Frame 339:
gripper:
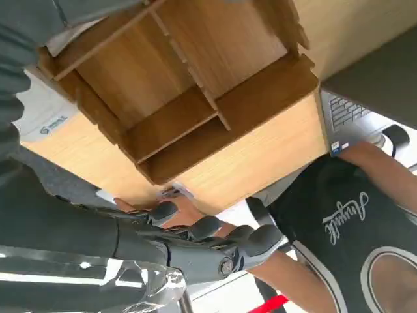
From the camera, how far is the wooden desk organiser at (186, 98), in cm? 29.3 centimeters
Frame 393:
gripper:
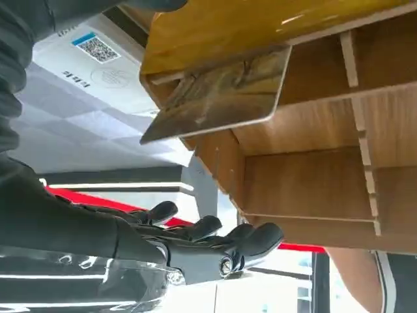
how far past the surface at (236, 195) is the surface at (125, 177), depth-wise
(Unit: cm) 306.3 centimeters
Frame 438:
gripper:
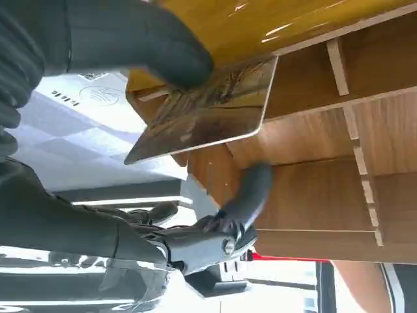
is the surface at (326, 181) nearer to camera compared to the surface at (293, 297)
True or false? true
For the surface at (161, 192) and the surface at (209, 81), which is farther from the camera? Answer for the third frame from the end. the surface at (161, 192)
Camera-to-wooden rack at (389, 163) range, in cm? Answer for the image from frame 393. 20.4 centimeters
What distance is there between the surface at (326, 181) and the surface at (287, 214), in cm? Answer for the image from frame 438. 3.6 centimeters
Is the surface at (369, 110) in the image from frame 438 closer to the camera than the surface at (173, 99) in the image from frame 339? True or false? true
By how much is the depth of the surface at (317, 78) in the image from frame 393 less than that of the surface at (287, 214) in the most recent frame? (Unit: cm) 7.8 centimeters
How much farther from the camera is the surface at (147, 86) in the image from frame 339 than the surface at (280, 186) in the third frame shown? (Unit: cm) 7.2 centimeters
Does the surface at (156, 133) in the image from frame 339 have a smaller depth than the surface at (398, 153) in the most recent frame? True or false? false
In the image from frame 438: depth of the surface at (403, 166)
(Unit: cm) 19.2 centimeters
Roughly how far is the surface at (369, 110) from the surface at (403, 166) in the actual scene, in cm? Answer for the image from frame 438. 6.0 centimeters
